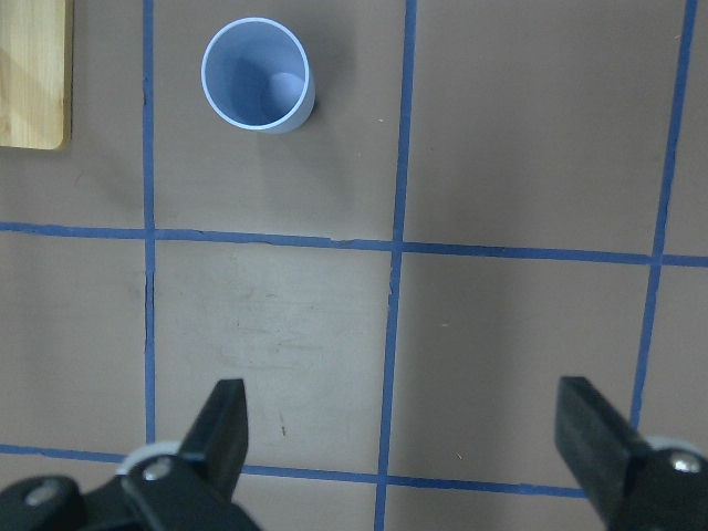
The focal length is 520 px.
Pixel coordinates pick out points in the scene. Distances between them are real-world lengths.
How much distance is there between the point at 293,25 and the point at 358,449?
409 mm

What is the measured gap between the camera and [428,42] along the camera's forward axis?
0.459m

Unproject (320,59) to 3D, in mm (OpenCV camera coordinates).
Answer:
(-39, -185, 467)

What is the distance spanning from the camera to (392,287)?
494 mm

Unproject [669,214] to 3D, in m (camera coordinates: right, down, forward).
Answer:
(0.279, -0.045, 0.469)

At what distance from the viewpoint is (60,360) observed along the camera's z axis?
525 mm

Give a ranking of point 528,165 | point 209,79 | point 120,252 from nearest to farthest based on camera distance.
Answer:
point 209,79 < point 528,165 < point 120,252

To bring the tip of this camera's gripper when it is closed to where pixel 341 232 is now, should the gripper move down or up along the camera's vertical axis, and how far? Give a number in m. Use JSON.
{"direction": "up", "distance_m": 0.068}

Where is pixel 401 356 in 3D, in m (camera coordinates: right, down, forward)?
(0.037, 0.091, 0.504)

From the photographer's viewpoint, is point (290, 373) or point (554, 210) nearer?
point (554, 210)

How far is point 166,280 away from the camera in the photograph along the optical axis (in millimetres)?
506

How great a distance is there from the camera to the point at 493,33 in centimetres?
45.4

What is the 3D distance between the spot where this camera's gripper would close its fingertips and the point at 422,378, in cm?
35.8

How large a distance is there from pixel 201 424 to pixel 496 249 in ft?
1.320

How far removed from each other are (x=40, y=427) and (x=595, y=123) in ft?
2.047

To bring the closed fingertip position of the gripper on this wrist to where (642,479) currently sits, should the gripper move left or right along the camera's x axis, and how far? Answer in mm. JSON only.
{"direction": "right", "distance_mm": 40}

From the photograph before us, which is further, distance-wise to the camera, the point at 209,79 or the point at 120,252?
the point at 120,252

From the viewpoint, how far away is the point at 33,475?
546 mm

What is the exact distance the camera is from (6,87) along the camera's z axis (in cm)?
47.8

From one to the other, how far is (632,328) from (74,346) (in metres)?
0.546

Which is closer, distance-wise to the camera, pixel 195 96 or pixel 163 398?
pixel 195 96

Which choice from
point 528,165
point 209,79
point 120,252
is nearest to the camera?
point 209,79

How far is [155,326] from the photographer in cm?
51.4

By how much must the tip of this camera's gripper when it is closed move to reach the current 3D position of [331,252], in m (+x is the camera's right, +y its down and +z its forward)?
(-0.042, -0.049, 0.334)

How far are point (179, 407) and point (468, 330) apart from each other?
30.0 centimetres

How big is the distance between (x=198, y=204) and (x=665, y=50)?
17.39 inches

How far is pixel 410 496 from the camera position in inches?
20.69
